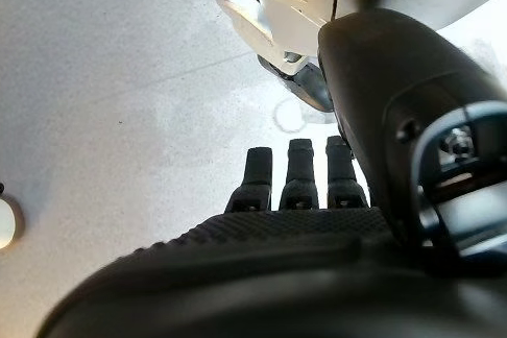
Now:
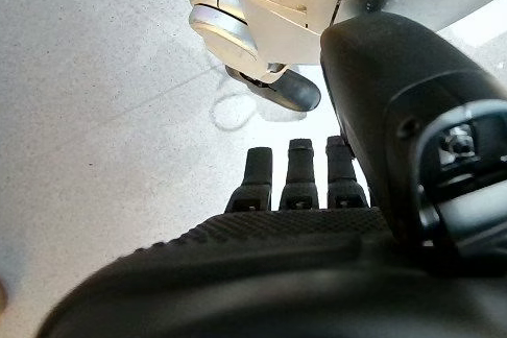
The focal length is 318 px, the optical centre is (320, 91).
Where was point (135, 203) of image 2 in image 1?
[151, 167]
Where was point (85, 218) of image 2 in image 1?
[105, 171]
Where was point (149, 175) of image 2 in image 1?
[169, 143]
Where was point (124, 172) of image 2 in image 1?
[148, 136]
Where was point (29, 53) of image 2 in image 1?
[88, 12]
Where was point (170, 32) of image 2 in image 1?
[214, 13]
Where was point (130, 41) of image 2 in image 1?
[177, 15]
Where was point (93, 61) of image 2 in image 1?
[141, 28]
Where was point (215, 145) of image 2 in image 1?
[234, 127]
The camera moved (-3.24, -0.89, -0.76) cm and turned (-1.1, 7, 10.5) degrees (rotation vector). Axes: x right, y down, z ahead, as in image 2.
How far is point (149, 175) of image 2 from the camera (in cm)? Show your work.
Match in image 1: (169, 143)
Lens distortion: small
Corrected for the turn = (169, 143) rotated by (1.1, -7, -10.5) degrees = (132, 172)
Disparity in x = 132 − 149 = -17 px
Pixels from centre = 132 − 320 = -188 px
Depth = (focal length × move right − pixels from centre × move ahead) / disparity = (318 × (-3.24) − (-188) × (-0.76)) / (-17) = (-1030.32 − 142.88) / (-17) = -1173.2 / (-17) = 69.0 cm
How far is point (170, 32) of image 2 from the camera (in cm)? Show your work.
Match in image 1: (214, 13)
Lens distortion: small
Corrected for the turn = (214, 13) rotated by (1.1, -7, -10.5) degrees = (154, 28)
Disparity in x = 154 − 170 = -16 px
Pixels from centre = 154 − 320 = -166 px
Depth = (focal length × move right − pixels from centre × move ahead) / disparity = (318 × (-3.24) − (-166) × (-0.76)) / (-16) = (-1030.32 − 126.16) / (-16) = -1156.48 / (-16) = 72.3 cm
